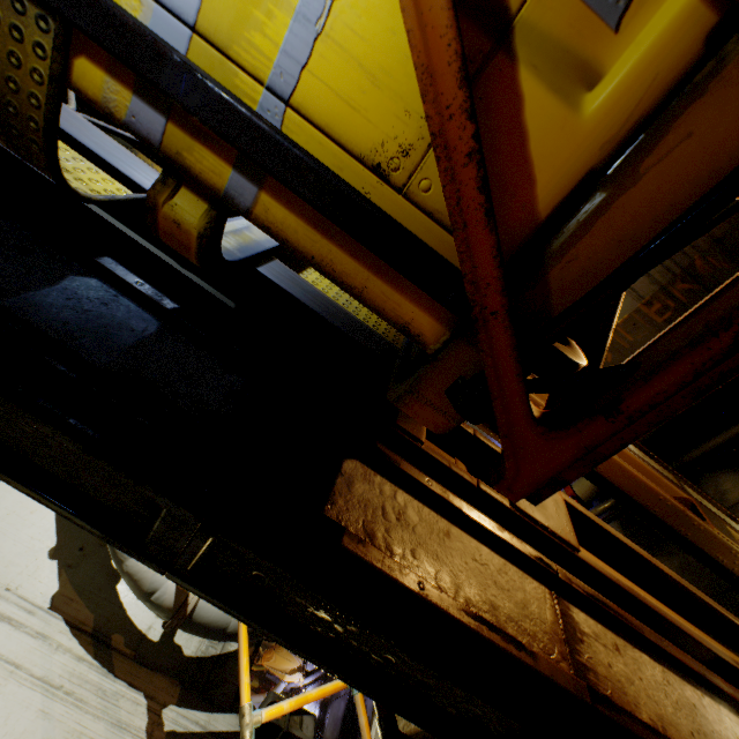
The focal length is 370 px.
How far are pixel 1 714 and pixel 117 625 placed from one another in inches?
58.5

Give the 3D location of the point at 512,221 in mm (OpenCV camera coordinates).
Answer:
(376, -391, 973)

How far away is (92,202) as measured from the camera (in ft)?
4.46

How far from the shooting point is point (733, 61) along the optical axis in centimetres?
76

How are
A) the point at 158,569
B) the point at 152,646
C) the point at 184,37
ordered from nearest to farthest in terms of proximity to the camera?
the point at 184,37 < the point at 158,569 < the point at 152,646

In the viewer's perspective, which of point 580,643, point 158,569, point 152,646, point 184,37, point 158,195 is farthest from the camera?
point 152,646

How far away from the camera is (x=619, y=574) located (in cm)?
239

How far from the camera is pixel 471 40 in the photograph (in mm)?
828

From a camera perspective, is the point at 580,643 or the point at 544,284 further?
the point at 580,643

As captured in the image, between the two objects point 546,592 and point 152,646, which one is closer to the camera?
point 546,592

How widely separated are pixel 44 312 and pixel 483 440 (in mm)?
2136

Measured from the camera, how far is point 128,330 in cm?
139

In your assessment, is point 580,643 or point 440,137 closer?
point 440,137

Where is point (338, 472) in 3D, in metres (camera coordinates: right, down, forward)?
(-0.12, 0.42, 1.49)

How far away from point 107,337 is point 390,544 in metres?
1.27

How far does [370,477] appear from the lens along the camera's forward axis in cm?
158

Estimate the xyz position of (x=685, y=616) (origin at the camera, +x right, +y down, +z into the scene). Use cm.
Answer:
(214, 167, 250)

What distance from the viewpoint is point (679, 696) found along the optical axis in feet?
5.65

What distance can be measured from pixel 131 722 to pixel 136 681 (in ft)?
1.65

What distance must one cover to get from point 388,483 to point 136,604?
593 cm

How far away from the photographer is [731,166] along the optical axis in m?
0.83

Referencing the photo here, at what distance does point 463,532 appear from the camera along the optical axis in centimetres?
167

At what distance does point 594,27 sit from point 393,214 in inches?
22.0
